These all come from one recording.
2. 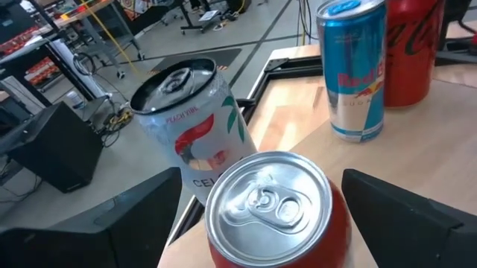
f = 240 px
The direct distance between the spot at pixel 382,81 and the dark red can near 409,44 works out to 4 centimeters.
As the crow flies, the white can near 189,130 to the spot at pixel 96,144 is 264 centimeters.
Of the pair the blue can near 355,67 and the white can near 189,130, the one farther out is the blue can.
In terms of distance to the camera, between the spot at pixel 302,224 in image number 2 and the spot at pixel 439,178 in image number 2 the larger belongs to the spot at pixel 439,178 in image number 2.
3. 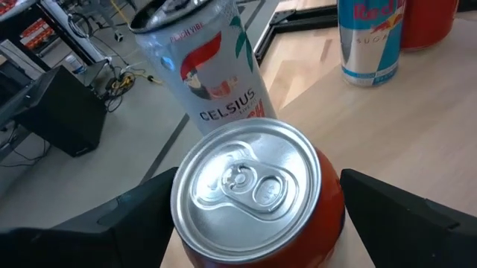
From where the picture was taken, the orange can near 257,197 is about 8 centimeters away.
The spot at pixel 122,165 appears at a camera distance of 188 centimeters.
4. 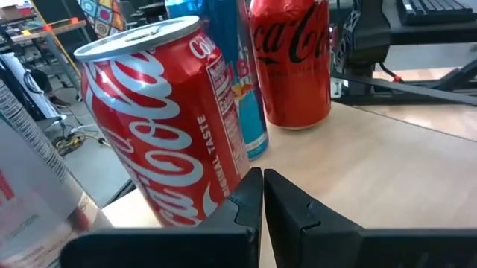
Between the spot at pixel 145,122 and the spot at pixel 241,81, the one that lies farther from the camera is the spot at pixel 241,81.
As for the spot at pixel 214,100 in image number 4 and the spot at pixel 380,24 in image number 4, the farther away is the spot at pixel 380,24 in image number 4.
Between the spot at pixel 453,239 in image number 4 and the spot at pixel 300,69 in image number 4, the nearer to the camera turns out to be the spot at pixel 453,239 in image number 4.
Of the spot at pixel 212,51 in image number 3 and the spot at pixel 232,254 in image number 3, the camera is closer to the spot at pixel 232,254 in image number 3.
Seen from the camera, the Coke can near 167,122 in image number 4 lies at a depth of 11 centimeters.
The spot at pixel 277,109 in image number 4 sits 22 centimeters from the camera.
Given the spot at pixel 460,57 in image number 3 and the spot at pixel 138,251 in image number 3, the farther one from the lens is the spot at pixel 460,57 in image number 3.
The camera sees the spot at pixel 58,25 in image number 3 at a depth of 263 centimeters.
